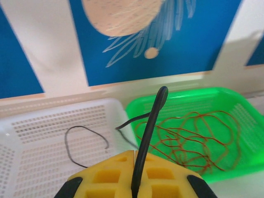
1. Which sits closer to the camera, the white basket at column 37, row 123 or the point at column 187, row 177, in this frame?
the point at column 187, row 177
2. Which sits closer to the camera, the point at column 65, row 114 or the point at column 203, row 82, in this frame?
the point at column 65, row 114
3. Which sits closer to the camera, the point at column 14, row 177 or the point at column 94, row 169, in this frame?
the point at column 94, row 169
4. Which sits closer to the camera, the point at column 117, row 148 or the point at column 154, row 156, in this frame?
the point at column 154, row 156
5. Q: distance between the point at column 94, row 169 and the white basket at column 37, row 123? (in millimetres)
roughly 455 millimeters
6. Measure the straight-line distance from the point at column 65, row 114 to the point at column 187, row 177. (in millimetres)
roughly 450 millimeters
